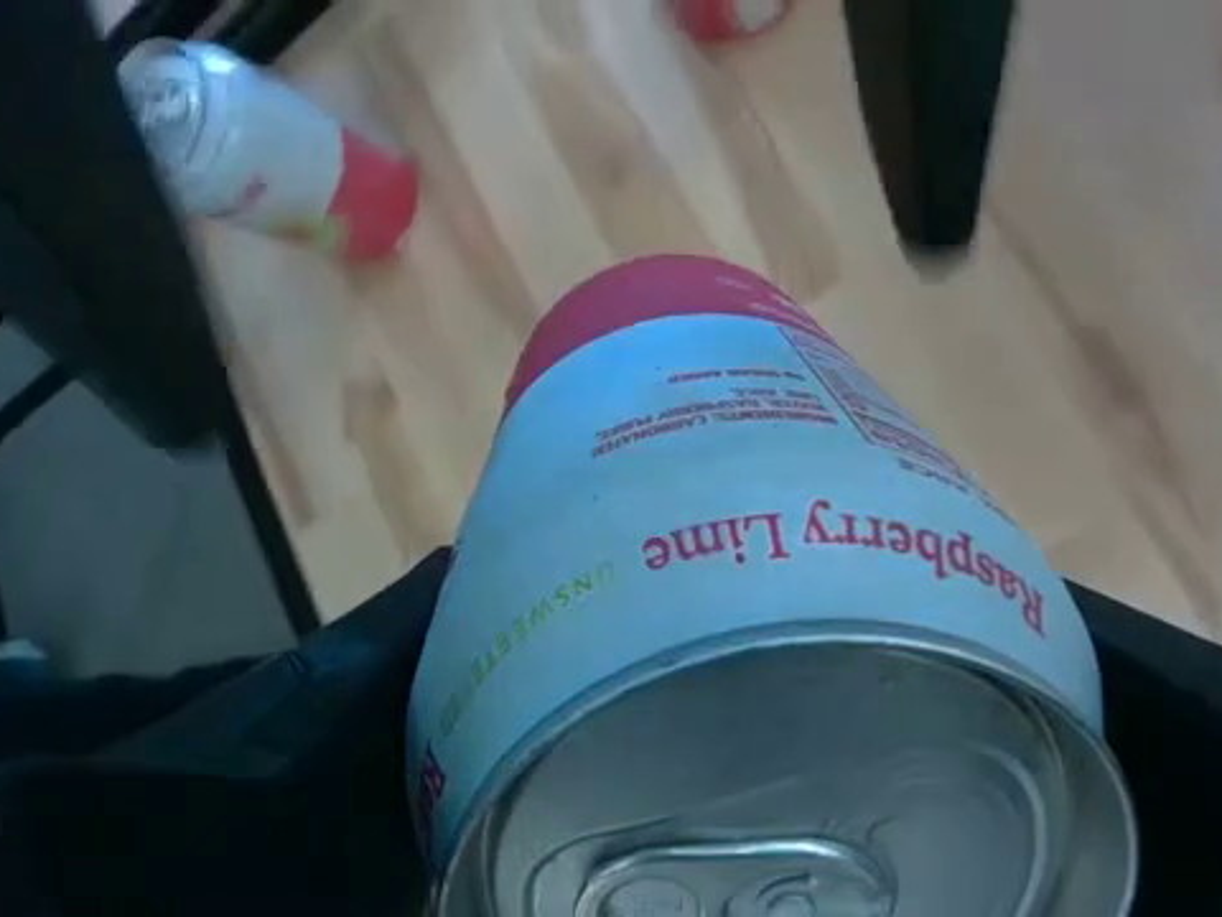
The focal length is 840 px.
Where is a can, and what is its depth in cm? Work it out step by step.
Position in the image: (271, 169)
Opposite edges: (223, 218), (295, 92)
Size in pixels = √((295 − 223)² + (218 − 92)²) = 145 px
Physical size ≈ 5.9 cm
Depth = focal length × physical size ÷ size in pixels = 840 × 5.9 ÷ 145 = 34.2 cm
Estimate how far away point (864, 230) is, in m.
0.337
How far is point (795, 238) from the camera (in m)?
0.348
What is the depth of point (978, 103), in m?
0.083
